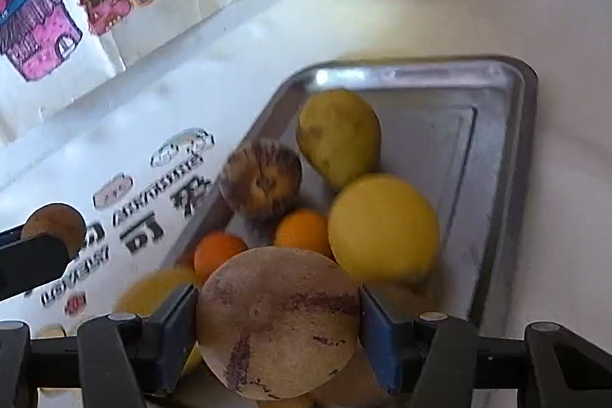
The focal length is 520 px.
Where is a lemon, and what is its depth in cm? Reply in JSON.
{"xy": [384, 230], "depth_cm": 23.3}
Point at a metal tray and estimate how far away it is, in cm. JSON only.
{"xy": [457, 121], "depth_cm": 33.0}
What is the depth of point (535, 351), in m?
0.077
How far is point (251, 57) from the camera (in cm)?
49.5
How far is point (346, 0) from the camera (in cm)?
51.6
